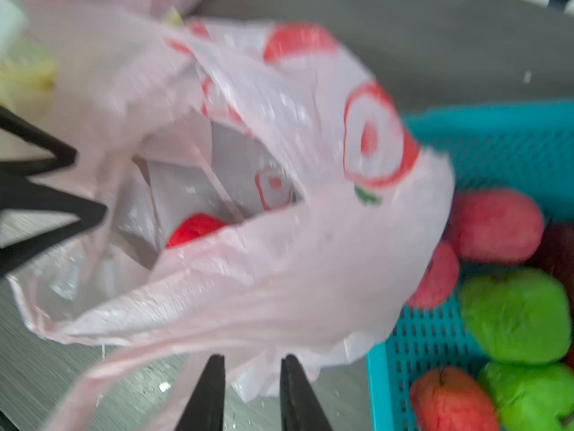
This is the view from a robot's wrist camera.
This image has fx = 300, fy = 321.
Input: Need to align with the apple near (546,403): what's my horizontal and vertical correction? Report lengths in centimetres. No need to be exact.
Output: right: 21, then down: 14
Input: Question for the scene: gripper goes 3 centimetres ahead in its facing direction — is the apple near (546,403) still beyond it? Reply YES or NO.
Output: YES
